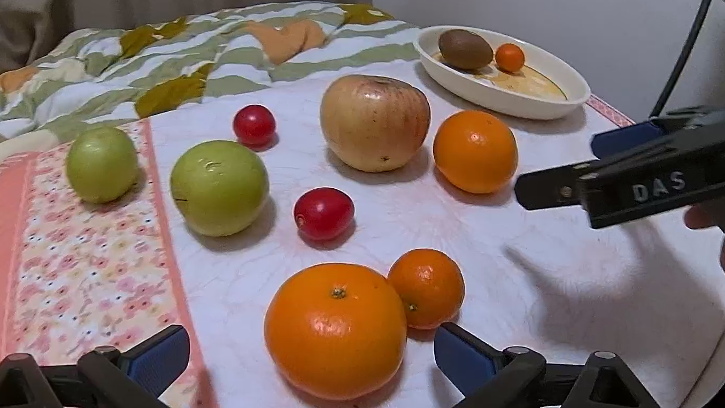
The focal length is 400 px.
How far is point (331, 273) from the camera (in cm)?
15.5
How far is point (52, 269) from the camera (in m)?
0.21
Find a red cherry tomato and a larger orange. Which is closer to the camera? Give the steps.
Red cherry tomato: pixel (323, 214), depth ≈ 21.1 cm
Larger orange: pixel (335, 322), depth ≈ 14.0 cm
Compare the depths: 14.0 < 21.1
Closer to the camera: larger orange
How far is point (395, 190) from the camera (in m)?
0.26
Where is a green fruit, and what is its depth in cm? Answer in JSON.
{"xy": [220, 182], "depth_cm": 19.8}
